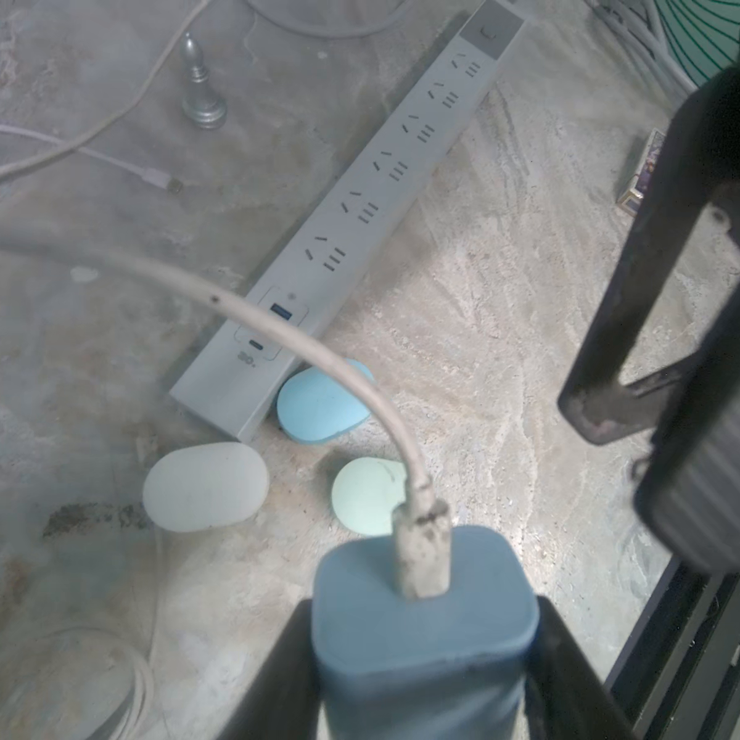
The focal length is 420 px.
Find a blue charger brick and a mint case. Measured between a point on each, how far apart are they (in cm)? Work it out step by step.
Blue charger brick: at (419, 628), depth ~ 6.9 cm
Mint case: at (367, 496), depth ~ 23.2 cm
Offset in the image plane ~ 3.7 cm
Depth offset = 23.2 - 6.9 = 16.3 cm
Distance = sqrt(offset in the image plane**2 + depth offset**2) = sqrt(3.7**2 + 16.3**2) = 16.7 cm
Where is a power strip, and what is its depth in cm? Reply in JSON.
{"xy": [391, 173], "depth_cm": 29.1}
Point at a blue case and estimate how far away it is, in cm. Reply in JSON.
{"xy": [324, 410], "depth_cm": 23.9}
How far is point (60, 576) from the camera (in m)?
0.212
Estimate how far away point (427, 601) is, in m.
0.073
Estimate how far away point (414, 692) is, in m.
0.068
